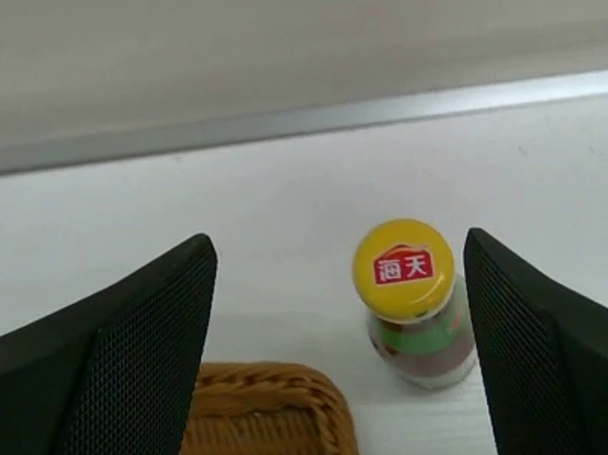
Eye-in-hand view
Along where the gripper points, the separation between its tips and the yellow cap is 2 cm.
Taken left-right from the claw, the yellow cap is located 2 cm to the right.
